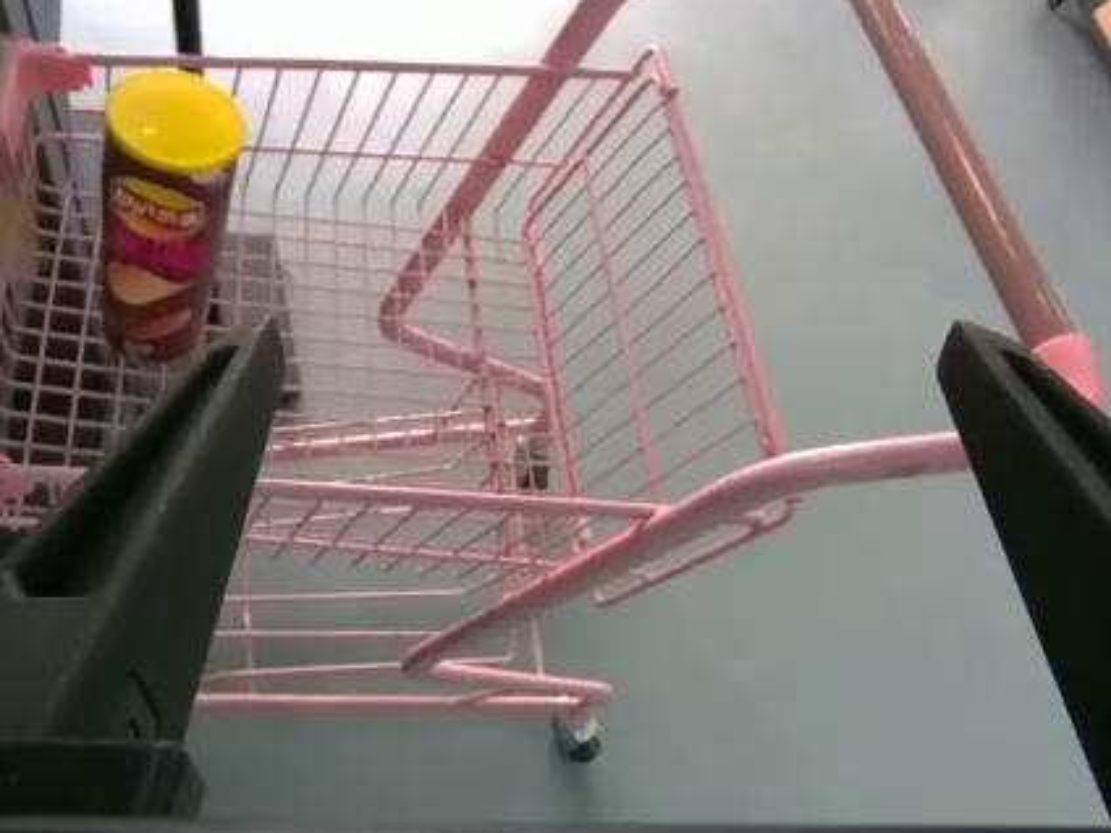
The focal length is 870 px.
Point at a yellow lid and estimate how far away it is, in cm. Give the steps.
Location: (174, 119)
Edge pixels: (106, 120), (244, 120)
Size in pixels = 244 - 106 = 138 px
True size ≈ 6.7 cm
Depth = focal length * true size / size in pixels = 870 * 6.7 / 138 = 42.2 cm
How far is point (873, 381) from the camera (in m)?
1.64
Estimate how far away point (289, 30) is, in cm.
163.0
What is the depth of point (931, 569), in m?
1.42
